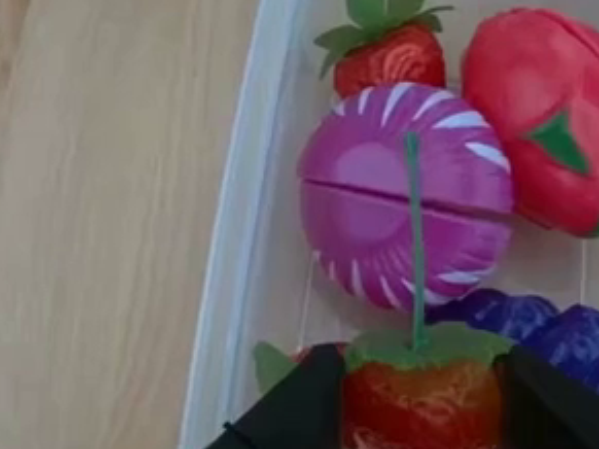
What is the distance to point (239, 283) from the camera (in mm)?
184

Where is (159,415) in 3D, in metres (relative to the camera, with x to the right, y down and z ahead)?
(-0.036, 0.050, 0.176)

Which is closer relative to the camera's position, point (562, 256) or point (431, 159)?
point (431, 159)

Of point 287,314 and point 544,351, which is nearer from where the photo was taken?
point 544,351

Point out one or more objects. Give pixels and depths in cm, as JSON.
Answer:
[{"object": "red strawberry", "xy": [379, 48], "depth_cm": 17.6}, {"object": "red fruit", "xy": [420, 410], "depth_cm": 9.4}, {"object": "magenta fruit", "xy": [396, 194], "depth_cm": 14.9}]

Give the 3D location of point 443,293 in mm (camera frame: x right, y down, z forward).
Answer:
(33, 16, 150)

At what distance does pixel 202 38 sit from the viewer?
0.210 meters

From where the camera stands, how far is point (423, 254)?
0.478 feet

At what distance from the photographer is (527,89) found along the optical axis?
0.163 meters

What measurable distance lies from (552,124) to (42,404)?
148mm

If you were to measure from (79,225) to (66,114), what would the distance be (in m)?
0.034

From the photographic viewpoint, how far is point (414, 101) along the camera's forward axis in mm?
154

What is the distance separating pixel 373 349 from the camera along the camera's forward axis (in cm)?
10.2

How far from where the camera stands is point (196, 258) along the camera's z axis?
18.9 centimetres

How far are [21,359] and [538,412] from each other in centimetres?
14.4

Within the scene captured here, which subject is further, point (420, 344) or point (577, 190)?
point (577, 190)

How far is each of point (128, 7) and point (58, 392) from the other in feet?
0.383

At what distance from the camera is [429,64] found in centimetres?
17.6
